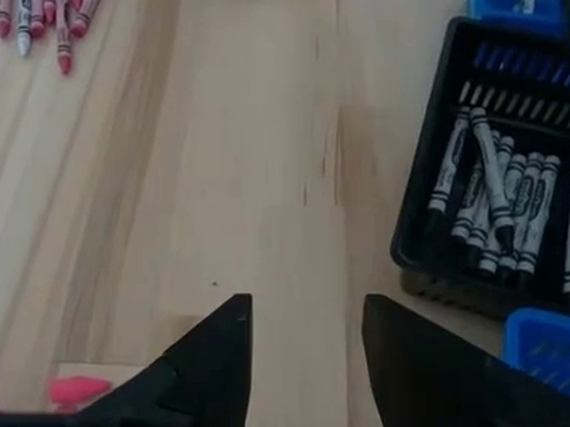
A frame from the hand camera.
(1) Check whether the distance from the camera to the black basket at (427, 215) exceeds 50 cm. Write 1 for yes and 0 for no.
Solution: 0
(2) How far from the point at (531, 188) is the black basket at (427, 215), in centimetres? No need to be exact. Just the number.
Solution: 6
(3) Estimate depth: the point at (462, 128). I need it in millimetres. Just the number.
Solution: 284
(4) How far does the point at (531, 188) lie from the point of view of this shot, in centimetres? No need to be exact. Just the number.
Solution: 26
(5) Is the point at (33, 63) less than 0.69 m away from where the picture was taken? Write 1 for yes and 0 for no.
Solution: 1
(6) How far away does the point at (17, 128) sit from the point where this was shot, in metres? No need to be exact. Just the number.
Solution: 0.30
